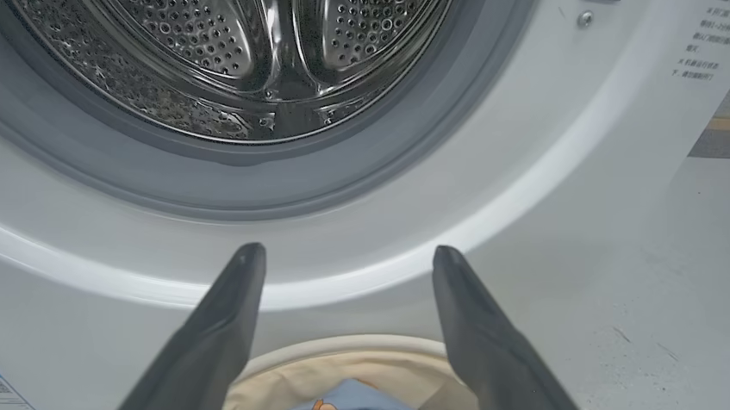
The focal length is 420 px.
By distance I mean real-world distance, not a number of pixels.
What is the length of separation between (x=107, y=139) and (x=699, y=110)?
40.3cm

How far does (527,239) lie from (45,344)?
42.5 cm

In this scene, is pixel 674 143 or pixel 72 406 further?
pixel 72 406

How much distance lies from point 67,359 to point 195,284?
0.159m

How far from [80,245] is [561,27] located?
36.3 cm

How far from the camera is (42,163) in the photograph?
0.273 meters

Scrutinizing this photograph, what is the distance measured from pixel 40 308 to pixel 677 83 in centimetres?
48.6

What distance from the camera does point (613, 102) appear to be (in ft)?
0.877

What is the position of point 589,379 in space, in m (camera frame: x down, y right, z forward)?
(0.266, 0.343, 0.613)

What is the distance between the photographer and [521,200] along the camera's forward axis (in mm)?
310

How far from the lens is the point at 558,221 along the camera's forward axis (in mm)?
318

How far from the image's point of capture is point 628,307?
0.741 m

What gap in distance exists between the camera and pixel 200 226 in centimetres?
31.7

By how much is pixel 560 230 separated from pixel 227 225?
0.839 ft

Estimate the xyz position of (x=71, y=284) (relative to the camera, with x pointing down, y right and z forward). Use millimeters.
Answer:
(61, -227, 315)

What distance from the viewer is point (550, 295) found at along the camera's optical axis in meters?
0.379

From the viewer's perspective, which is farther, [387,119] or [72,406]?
[72,406]

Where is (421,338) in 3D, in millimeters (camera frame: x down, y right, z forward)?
(122, 52, 374)

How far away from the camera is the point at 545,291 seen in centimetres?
37.4

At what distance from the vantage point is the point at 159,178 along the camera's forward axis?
0.298 metres
